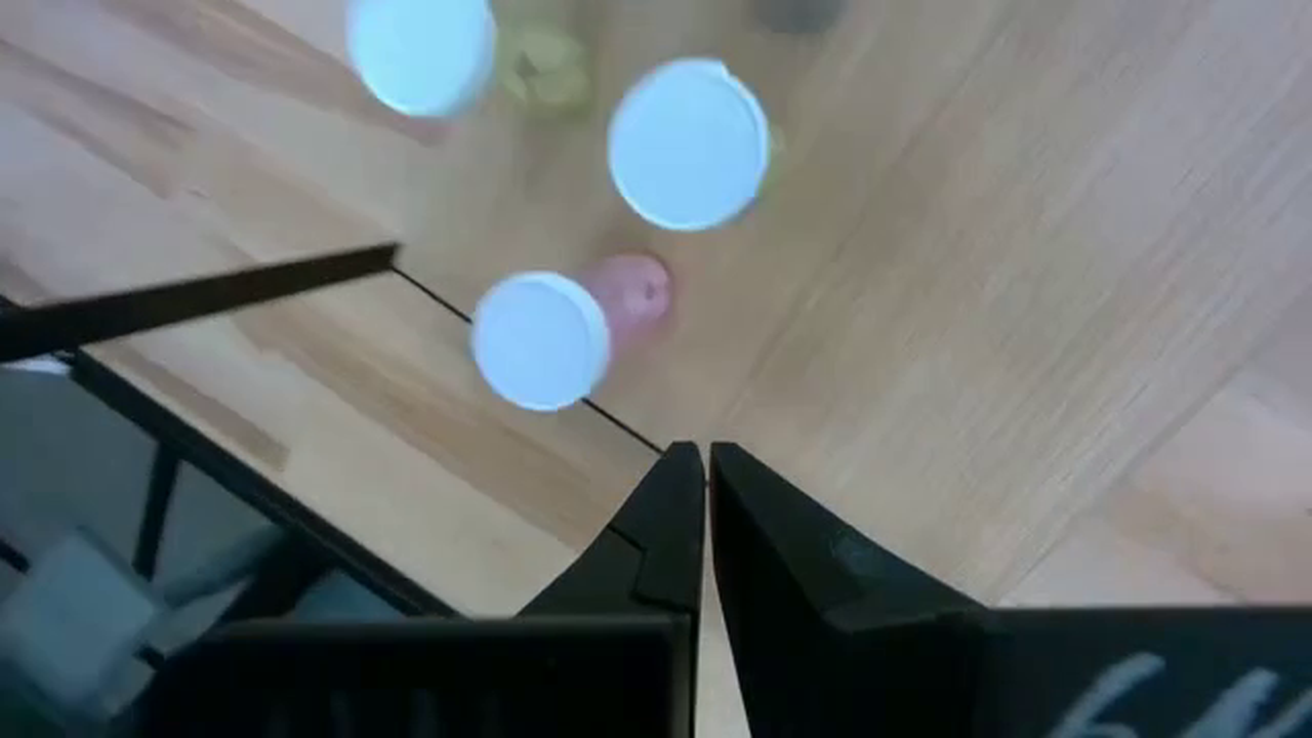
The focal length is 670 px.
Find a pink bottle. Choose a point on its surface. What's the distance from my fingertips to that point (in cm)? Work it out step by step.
Where the fingertips would meet: at (715, 479), depth ≈ 10.9 cm
Pink bottle: at (544, 339), depth ≈ 12.6 cm
Ahead = object depth − fingertip depth = 12.6 − 10.9 = 1.7 cm
Right of the fingertips ≈ -3.0 cm
Down from the fingertips ≈ -2.3 cm
Distance = √(ahead² + right² + down²) = √(1.7² + (-3.0)² + (-2.3)²) = 4.1 cm
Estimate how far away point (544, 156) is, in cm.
18.1
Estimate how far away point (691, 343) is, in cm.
18.3
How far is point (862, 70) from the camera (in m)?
0.153
